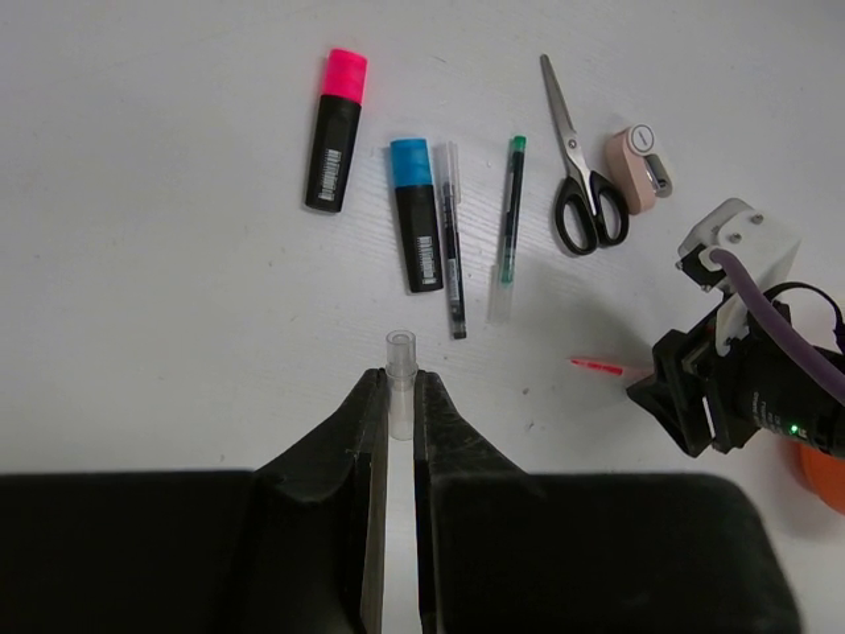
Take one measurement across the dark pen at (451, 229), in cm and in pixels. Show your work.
True size ≈ 14.0 cm
Edges: (445, 145), (460, 338)
Apparent size = √((460 − 445)² + (338 − 145)²) = 194 px
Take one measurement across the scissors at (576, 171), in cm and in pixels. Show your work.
True size ≈ 15.0 cm
Edges: (540, 61), (601, 246)
Apparent size = √((601 − 540)² + (246 − 61)²) = 195 px
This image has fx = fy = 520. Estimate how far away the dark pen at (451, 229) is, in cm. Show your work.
Depth = focal length × true size / apparent size = 520 × 14.0 / 194 = 37.5 cm
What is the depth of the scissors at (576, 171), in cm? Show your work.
Depth = focal length × true size / apparent size = 520 × 15.0 / 195 = 40.0 cm
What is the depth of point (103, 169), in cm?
30.5
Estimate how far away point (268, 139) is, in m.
0.334
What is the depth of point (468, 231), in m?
0.378
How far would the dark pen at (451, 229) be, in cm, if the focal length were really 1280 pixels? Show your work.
Depth = focal length × true size / apparent size = 1280 × 14.0 / 194 = 92.4 cm
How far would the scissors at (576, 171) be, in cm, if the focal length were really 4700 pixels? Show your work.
Depth = focal length × true size / apparent size = 4700 × 15.0 / 195 = 361.5 cm
